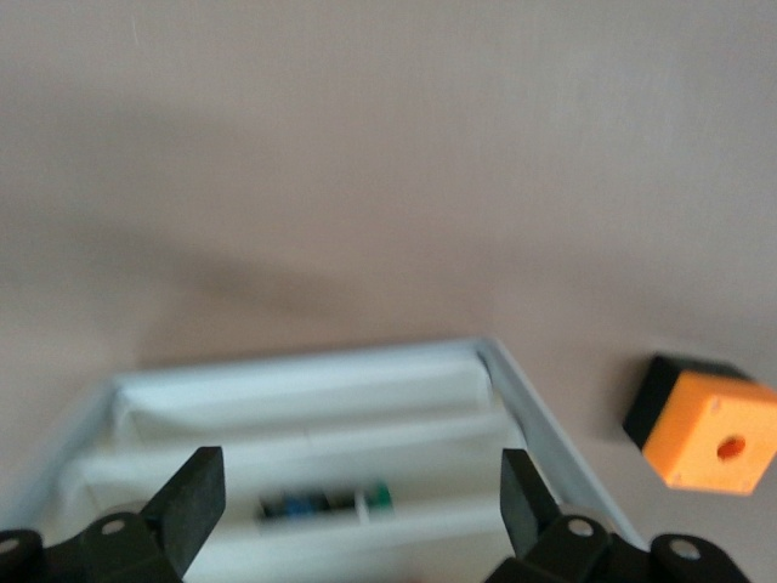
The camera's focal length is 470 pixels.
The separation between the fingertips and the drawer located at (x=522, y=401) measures 145 millimeters.
